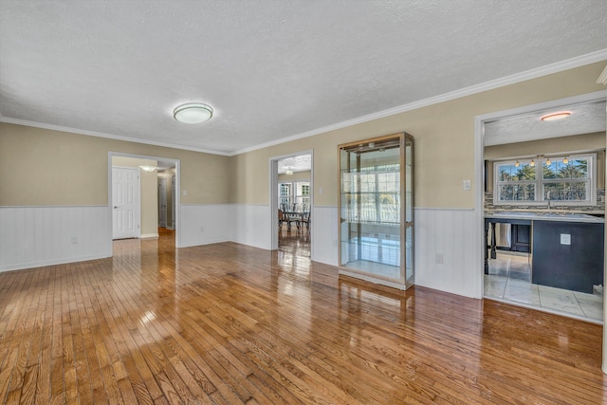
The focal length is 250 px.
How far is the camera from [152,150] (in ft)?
18.2

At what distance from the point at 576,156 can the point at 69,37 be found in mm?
7738

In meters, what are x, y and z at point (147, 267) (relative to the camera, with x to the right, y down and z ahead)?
(-2.60, 1.09, 4.21)

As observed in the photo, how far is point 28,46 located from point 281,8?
7.04ft

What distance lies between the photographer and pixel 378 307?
2668 millimetres

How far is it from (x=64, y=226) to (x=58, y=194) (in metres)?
0.56

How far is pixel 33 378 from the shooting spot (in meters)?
1.62

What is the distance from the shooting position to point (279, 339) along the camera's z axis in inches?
81.7

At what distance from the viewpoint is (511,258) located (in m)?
4.79

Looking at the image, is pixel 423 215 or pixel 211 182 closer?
pixel 423 215

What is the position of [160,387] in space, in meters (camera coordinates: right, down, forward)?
(-0.87, 1.13, 1.54)

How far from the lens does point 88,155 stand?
15.6 ft

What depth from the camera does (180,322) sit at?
2.34m

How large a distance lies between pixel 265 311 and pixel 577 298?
3501 mm

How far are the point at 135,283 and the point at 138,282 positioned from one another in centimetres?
5

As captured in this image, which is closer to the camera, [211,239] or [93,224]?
[93,224]

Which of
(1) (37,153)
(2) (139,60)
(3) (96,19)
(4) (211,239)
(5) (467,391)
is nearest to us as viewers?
(5) (467,391)

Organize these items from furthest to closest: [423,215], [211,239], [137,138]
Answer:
[211,239]
[137,138]
[423,215]

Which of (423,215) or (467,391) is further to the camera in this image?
(423,215)

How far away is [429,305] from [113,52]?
390 centimetres

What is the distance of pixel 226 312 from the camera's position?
2570 millimetres

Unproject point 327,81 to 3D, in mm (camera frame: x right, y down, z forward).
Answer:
(266, -1334, 2777)

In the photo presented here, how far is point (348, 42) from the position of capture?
2092mm
